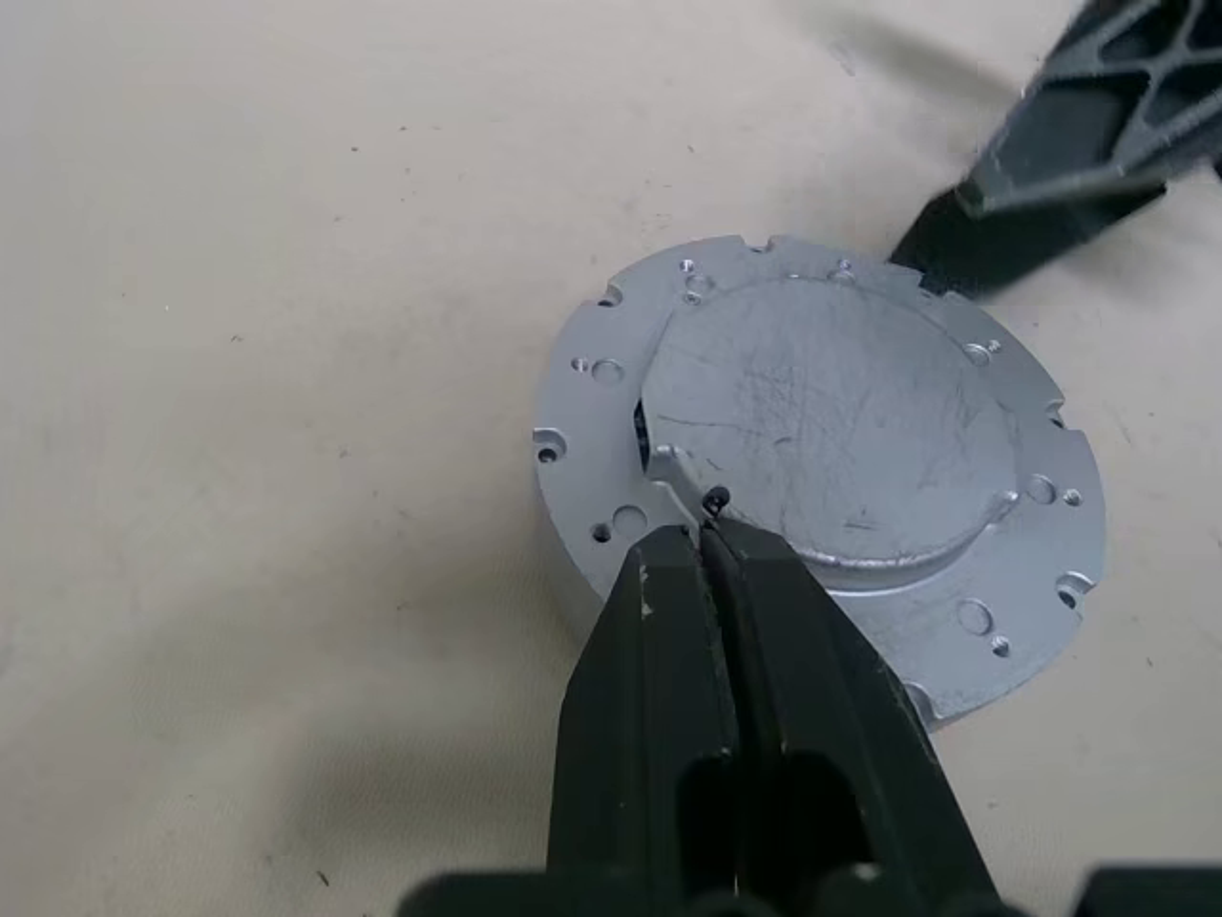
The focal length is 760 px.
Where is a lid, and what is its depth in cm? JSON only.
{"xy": [842, 423], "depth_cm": 11.6}
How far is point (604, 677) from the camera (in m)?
0.068
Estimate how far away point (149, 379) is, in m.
0.137
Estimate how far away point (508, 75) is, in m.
0.199
